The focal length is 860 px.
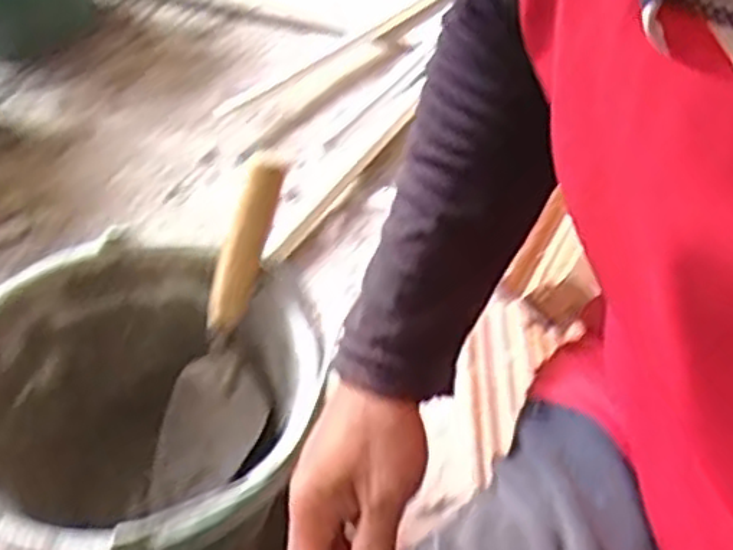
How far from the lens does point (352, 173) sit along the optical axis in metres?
0.952

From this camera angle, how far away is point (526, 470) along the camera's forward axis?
1.291 ft

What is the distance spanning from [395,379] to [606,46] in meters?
0.232

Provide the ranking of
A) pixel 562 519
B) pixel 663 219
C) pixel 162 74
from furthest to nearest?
pixel 162 74 → pixel 562 519 → pixel 663 219

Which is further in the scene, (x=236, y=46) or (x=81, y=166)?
(x=236, y=46)

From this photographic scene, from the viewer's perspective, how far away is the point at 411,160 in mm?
455

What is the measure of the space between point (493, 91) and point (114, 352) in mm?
415

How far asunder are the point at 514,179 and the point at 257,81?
0.711m

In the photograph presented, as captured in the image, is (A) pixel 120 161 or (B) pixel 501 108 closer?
(B) pixel 501 108

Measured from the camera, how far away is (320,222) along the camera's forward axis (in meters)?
0.919

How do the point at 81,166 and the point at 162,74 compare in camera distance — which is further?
the point at 162,74

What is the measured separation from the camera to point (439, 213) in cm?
44.1

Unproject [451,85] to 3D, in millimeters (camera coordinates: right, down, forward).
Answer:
(44, -98, 447)

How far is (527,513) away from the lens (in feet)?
1.179

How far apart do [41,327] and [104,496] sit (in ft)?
0.728

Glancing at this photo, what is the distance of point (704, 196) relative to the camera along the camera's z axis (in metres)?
0.235

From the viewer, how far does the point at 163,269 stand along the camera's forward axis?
673 millimetres

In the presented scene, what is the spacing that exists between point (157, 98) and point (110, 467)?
508 mm

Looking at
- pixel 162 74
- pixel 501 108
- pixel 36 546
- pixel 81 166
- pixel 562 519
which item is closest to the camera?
pixel 562 519

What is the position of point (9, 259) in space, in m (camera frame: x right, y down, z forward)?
(-0.379, -0.016, 0.894)

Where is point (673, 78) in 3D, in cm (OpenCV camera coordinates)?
(8.2, -5.3, 23.6)

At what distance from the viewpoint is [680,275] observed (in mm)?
248

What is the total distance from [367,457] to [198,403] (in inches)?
10.87
